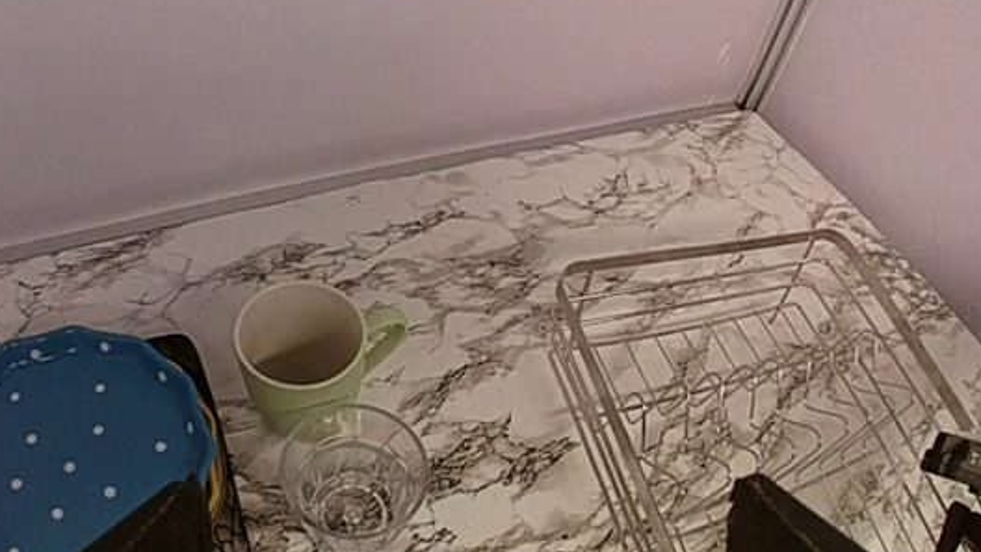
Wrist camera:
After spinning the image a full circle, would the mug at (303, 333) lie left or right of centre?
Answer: left
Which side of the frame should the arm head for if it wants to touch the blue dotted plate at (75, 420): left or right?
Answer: left
